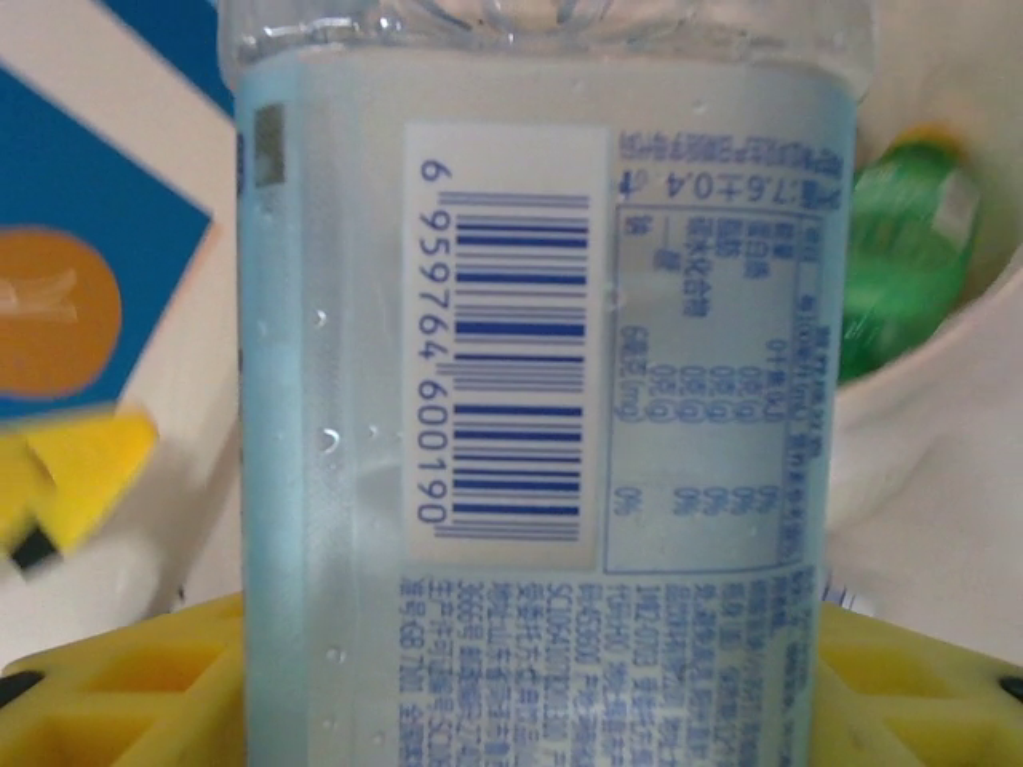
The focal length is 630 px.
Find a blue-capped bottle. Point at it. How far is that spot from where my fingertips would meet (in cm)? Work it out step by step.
Where the fingertips would meet: at (517, 608), depth ≈ 9.4 cm
Blue-capped bottle: at (545, 230), depth ≈ 5.6 cm
Forward = object depth − fingertip depth = 5.6 − 9.4 = -3.8 cm
Right of the fingertips ≈ 0.2 cm
Down from the fingertips ≈ -4.7 cm
Straight-line distance = √(forward² + right² + down²) = √((-3.8)² + 0.2² + (-4.7)²) = 6.0 cm
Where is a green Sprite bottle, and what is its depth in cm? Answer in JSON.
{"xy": [915, 198], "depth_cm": 25.4}
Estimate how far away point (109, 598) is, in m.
0.70
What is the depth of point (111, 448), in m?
0.25
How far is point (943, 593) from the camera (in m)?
0.39
